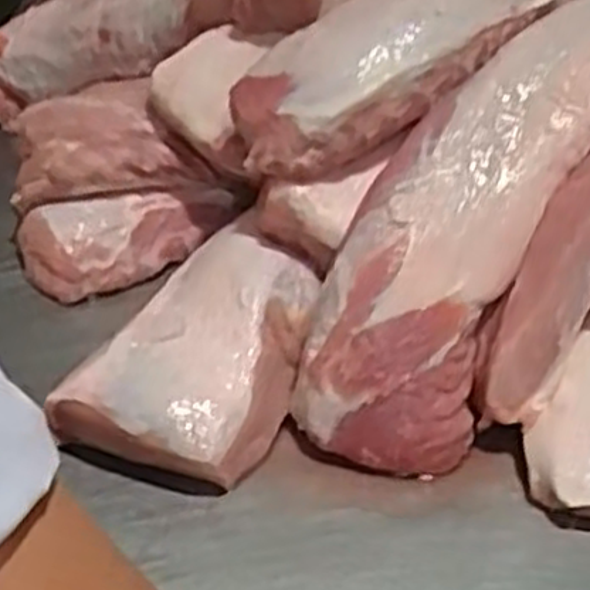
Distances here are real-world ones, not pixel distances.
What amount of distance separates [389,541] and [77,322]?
31.4cm

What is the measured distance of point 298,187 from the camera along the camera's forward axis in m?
0.70

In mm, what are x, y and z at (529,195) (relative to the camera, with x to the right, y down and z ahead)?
(163, -69, 698)

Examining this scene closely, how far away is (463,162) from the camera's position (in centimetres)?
70.5

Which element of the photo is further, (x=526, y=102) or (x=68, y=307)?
(x=68, y=307)

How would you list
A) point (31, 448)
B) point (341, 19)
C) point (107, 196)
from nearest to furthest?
point (31, 448)
point (341, 19)
point (107, 196)

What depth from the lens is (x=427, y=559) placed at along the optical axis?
0.61 meters

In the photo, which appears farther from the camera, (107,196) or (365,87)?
(107,196)

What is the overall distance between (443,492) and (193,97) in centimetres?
37.4

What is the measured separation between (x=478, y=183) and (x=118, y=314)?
306 millimetres

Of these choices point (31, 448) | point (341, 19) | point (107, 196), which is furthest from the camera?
point (107, 196)

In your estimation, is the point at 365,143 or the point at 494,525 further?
the point at 365,143

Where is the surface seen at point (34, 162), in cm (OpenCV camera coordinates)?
(-21.6, -11.0, 83.7)

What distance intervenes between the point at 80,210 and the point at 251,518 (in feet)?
1.05

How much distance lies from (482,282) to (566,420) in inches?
4.25

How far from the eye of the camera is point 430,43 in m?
0.72

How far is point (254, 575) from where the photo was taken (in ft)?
1.96

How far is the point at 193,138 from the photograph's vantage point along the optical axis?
0.82m

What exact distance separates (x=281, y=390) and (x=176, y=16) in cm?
37.2

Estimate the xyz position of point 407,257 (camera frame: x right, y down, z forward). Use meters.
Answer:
(0.074, -0.024, 0.660)

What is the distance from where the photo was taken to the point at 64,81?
970mm

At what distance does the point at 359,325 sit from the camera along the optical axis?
0.65 m

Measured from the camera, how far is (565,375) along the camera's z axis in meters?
0.68
